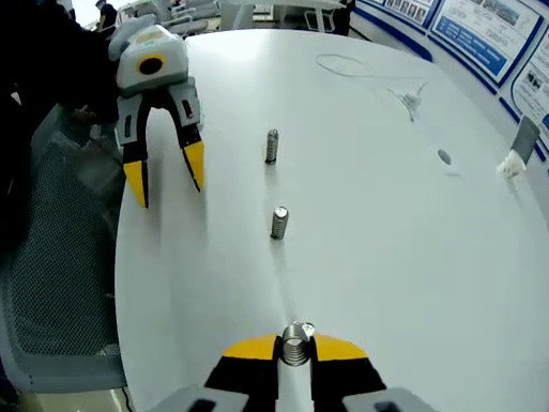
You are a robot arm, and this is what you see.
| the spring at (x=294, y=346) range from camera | 10 cm |
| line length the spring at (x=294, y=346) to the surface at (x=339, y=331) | 14 cm |
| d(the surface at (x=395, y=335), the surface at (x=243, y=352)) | 22 cm |
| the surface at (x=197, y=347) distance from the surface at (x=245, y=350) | 16 cm |
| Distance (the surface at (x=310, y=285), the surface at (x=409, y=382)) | 19 cm |
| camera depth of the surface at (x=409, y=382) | 18 cm |
